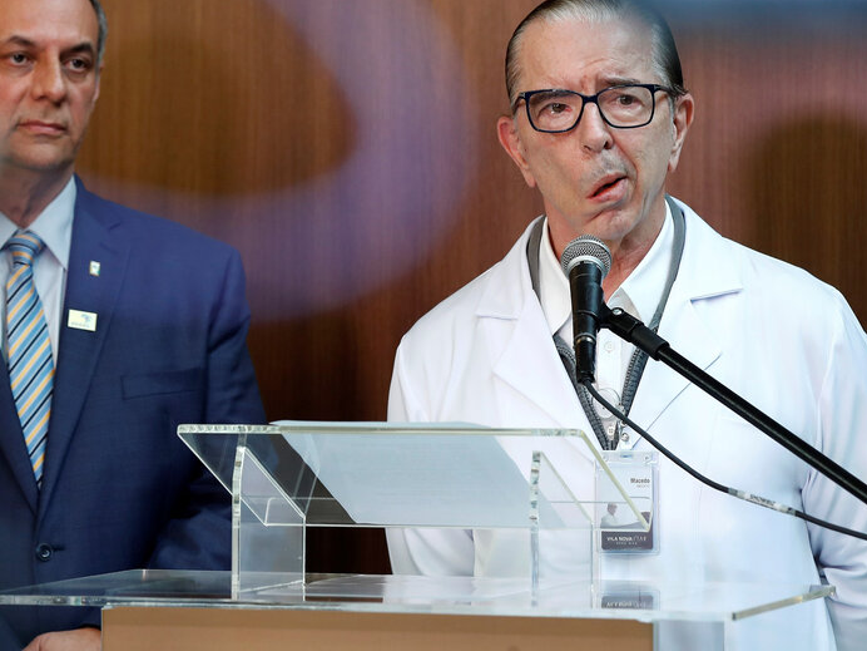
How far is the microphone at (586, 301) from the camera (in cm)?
321.3
